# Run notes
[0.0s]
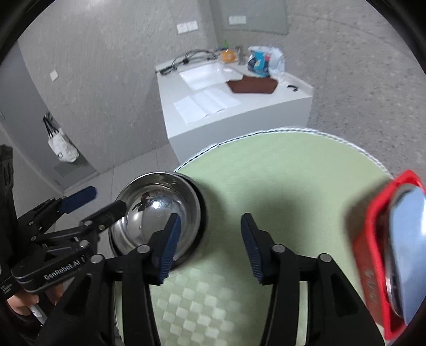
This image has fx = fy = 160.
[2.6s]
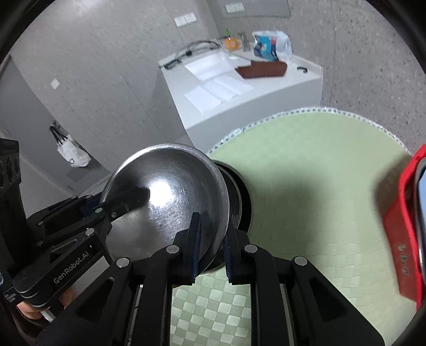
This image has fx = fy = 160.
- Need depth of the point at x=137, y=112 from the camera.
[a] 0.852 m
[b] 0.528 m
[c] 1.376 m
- c
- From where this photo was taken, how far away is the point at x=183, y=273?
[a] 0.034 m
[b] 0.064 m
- b
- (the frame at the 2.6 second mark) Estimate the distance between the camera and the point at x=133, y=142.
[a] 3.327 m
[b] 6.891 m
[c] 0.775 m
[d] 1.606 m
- d
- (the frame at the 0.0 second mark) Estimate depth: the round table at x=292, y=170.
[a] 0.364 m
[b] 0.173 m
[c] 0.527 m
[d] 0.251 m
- d
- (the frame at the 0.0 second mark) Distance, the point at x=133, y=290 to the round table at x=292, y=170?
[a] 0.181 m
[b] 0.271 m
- b
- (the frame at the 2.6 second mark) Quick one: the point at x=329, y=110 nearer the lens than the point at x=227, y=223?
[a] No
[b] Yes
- a
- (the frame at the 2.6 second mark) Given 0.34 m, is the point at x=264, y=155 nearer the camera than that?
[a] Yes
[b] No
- a
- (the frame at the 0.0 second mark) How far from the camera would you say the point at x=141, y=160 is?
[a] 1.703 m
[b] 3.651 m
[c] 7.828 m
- a
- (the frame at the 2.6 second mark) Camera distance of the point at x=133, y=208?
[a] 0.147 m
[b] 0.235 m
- a
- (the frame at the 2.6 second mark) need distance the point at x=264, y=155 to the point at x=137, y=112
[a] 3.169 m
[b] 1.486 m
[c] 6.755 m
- b
